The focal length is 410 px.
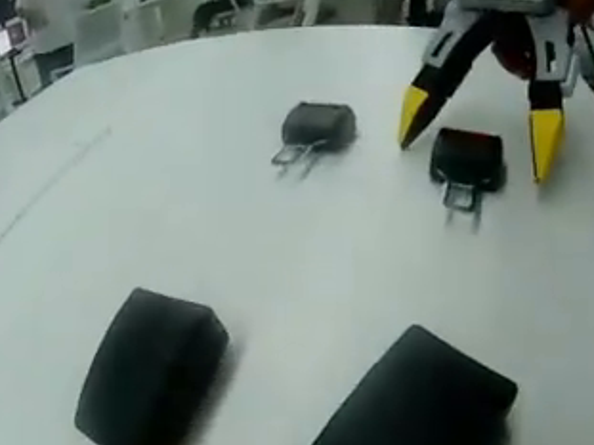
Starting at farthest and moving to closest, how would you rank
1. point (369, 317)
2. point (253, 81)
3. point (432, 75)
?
point (253, 81)
point (432, 75)
point (369, 317)

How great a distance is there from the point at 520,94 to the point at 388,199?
270 mm

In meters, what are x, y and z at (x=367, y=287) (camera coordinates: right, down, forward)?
(0.037, 0.034, 0.207)

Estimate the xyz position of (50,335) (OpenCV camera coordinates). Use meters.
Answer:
(-0.161, 0.063, 0.217)

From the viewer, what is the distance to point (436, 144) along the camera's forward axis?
26.6cm

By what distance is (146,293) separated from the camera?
18.9 centimetres

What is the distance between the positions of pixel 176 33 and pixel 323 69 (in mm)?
3968

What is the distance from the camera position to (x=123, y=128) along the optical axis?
0.47 metres

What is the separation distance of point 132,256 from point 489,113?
13.48 inches

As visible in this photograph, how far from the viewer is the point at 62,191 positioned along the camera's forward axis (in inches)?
14.61

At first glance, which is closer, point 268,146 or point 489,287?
point 489,287

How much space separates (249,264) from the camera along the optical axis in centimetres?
23.6

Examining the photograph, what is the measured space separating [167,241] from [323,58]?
0.41 meters

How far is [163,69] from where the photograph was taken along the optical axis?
692mm

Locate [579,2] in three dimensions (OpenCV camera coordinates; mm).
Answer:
(204, -183, 225)

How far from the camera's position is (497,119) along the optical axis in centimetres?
34.9

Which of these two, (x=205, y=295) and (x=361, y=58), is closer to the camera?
(x=205, y=295)

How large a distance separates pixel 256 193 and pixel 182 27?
4.19 m

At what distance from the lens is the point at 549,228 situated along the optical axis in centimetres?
22.1

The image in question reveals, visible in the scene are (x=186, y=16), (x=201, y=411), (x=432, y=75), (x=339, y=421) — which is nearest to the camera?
(x=339, y=421)

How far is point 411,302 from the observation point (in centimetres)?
19.4

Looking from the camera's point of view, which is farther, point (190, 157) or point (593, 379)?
point (190, 157)

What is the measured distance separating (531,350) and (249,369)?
133mm
